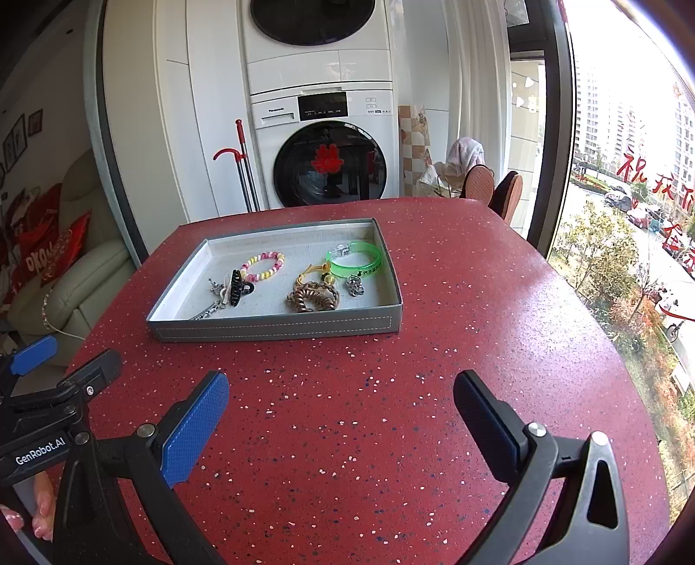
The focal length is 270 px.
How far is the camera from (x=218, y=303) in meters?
0.317

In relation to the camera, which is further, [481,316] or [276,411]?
[481,316]

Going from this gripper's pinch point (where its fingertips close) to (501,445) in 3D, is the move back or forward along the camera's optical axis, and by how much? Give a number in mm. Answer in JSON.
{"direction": "back", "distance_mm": 66}

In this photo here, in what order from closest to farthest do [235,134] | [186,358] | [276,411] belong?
[276,411]
[186,358]
[235,134]

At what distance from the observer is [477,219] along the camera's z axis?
18.34 inches

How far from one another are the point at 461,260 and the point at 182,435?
0.382 metres

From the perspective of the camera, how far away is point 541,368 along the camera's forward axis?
0.203 metres

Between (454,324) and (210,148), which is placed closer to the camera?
(454,324)

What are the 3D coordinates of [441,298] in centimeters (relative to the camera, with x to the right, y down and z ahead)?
(12.0, 0.2, 29.9)

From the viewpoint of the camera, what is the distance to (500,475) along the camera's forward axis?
0.196 feet

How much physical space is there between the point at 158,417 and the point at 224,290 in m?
0.182

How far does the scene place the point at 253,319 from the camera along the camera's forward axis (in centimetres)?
24.7

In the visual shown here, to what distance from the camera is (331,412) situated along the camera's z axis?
20.3cm

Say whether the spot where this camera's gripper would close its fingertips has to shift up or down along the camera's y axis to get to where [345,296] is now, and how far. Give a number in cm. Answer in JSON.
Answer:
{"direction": "up", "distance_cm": 3.7}

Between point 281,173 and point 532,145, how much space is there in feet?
5.026

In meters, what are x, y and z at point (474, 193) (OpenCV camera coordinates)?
(0.415, -0.321, 0.709)

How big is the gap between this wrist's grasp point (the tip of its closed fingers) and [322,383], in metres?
0.106

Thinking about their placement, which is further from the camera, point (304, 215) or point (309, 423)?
point (304, 215)

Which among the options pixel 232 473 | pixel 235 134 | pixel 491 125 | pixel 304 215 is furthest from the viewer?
pixel 235 134

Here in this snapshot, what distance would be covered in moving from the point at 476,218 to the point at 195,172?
1046 millimetres

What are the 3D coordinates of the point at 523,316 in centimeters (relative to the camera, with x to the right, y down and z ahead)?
(21.5, 2.3, 26.0)

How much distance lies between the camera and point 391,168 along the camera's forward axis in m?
1.069

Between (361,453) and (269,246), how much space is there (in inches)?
13.60

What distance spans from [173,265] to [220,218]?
0.202 meters

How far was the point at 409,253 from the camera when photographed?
1.254 ft

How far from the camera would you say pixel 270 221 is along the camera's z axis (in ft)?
1.720

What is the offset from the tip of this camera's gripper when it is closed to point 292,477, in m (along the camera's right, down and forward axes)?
(-0.036, 0.095, 0.031)
